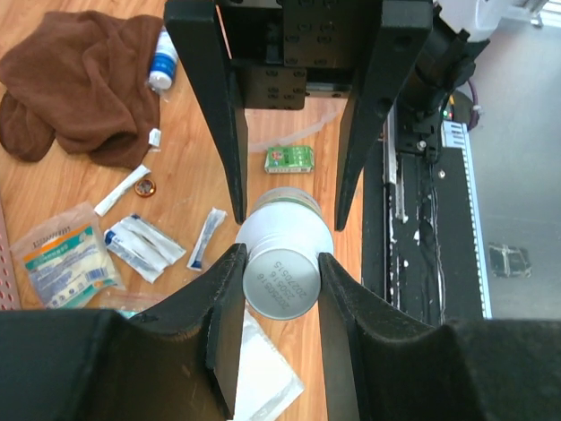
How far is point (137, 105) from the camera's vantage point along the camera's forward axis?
48.5 centimetres

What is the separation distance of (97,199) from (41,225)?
6.6 centimetres

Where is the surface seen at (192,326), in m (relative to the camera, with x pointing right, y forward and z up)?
(-0.017, 0.066, -0.022)

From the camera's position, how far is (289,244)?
0.416ft

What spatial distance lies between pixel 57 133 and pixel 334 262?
1.520 ft

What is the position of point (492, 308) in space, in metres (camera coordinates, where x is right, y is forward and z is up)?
(0.265, 0.430, -0.123)

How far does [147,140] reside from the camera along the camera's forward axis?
468mm

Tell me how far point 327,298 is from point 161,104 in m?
0.474

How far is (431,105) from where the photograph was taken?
50.7cm

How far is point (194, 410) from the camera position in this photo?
0.234ft

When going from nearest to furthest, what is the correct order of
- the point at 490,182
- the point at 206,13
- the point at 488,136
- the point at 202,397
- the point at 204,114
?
the point at 202,397
the point at 206,13
the point at 204,114
the point at 490,182
the point at 488,136

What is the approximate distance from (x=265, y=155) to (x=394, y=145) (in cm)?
19.3

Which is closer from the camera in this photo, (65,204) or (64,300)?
(64,300)

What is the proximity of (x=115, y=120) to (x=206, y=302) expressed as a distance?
43.1cm

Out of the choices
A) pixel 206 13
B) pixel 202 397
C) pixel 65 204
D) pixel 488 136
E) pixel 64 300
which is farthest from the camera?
pixel 488 136

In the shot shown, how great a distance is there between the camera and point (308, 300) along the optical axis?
0.413ft

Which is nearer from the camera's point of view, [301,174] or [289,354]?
[289,354]

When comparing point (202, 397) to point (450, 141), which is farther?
point (450, 141)

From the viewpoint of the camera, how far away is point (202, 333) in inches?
2.62

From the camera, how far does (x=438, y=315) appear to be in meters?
0.420

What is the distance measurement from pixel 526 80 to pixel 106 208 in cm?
70.3

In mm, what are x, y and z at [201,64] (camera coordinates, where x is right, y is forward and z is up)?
(-35, 156, 65)

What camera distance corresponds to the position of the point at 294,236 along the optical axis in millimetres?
138
